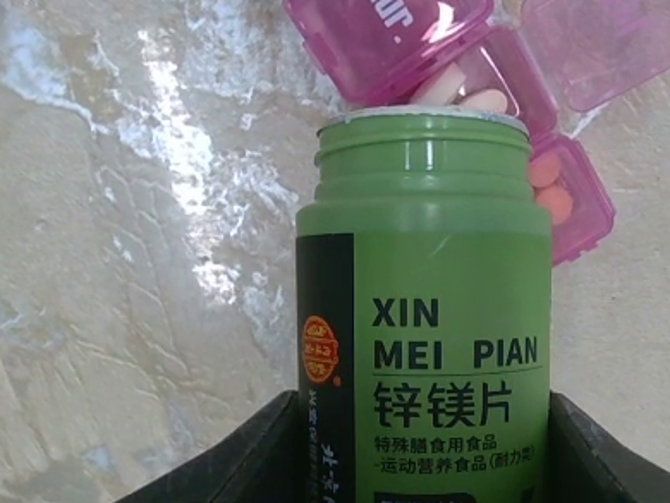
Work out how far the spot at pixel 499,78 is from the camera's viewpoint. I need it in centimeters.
16.0
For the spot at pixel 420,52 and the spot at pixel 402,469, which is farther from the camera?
spot at pixel 420,52
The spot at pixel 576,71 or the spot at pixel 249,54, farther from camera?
spot at pixel 249,54
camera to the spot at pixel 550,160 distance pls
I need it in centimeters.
15.6
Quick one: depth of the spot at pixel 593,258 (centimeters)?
18.1
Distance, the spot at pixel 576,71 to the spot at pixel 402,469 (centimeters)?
9.7
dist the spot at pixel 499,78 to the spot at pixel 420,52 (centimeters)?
2.3
